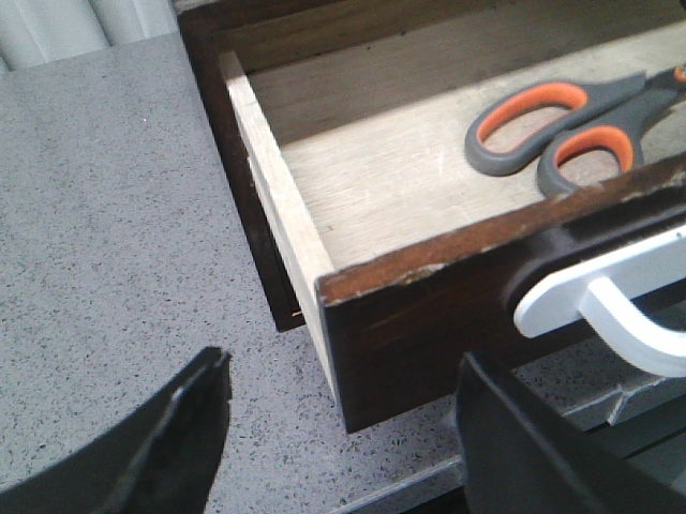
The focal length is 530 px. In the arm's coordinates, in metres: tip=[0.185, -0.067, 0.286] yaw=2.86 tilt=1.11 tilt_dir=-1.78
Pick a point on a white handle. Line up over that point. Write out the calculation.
White handle: pixel (611, 300)
Going straight down, the gripper lands: below the picture
Error right in the picture: about 0.072 m
Error up in the picture: about 0.032 m
Picture right, in the arm's axes = (cos(yaw), sin(yaw)) = (cos(2.86), sin(2.86)) = (-0.961, 0.278)
Picture up, in the arm's axes = (-sin(yaw), cos(yaw)) = (-0.278, -0.961)
Move = error right * picture right + error up * picture up = 0.072 * (-0.961, 0.278) + 0.032 * (-0.278, -0.961) = (-0.078, -0.011) m
Target = tip + move = (0.185, -0.067) + (-0.078, -0.011) = (0.107, -0.078) m
Length of the move = sqrt((-0.078)^2 + (-0.011)^2) = 0.079 m
Lined up before the move (within 0.02 m)? 0.079 >= 0.02, so no
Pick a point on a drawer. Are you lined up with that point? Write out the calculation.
Drawer: pixel (429, 311)
Going straight down, the gripper lands: below the picture
Error right in the picture: about 0.021 m
Error up in the picture: about 0.025 m
Picture right, in the arm's axes = (cos(yaw), sin(yaw)) = (cos(2.86), sin(2.86)) = (-0.961, 0.278)
Picture up, in the arm's axes = (-sin(yaw), cos(yaw)) = (-0.278, -0.961)
Move = error right * picture right + error up * picture up = 0.021 * (-0.961, 0.278) + 0.025 * (-0.278, -0.961) = (-0.027, -0.018) m
Target = tip + move = (0.185, -0.067) + (-0.027, -0.018) = (0.158, -0.085) m
Length of the move = sqrt((-0.027)^2 + (-0.018)^2) = 0.032 m
Lined up (within 0.02 m)? 0.032 >= 0.02, so no
